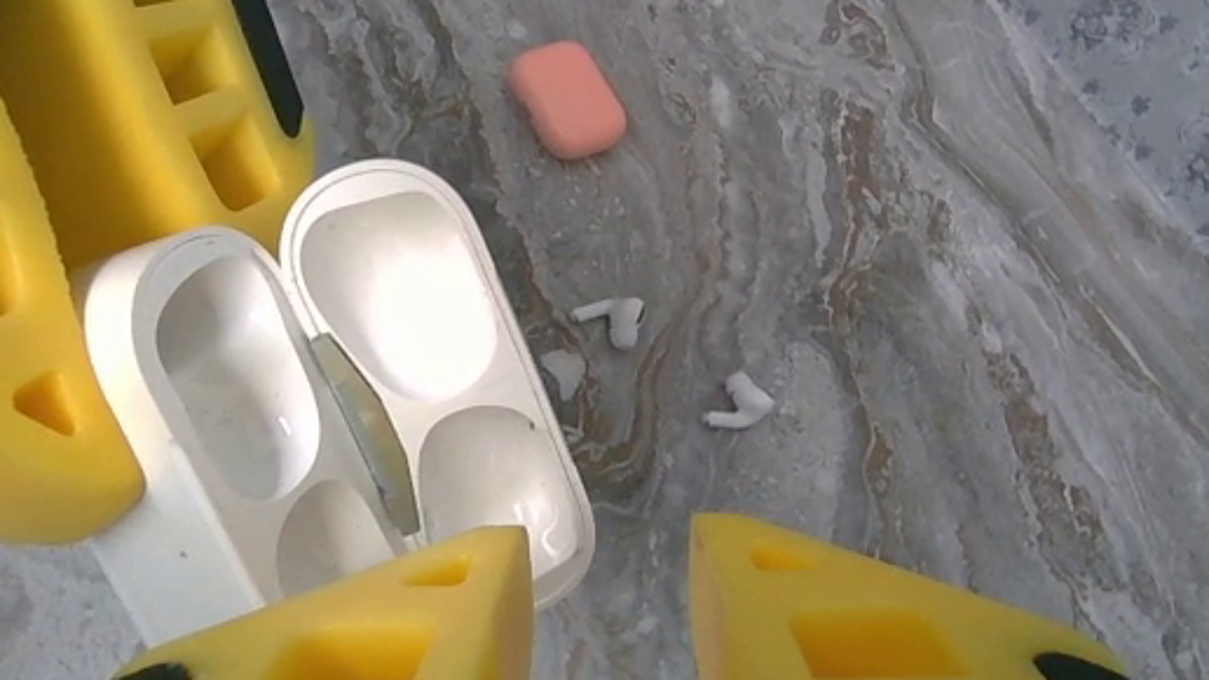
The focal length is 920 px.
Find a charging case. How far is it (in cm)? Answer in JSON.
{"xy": [333, 406], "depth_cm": 10.0}
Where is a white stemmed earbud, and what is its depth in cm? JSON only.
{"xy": [750, 399], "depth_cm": 40.1}
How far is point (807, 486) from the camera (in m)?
0.40
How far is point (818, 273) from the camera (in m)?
0.46
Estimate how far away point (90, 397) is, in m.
0.09
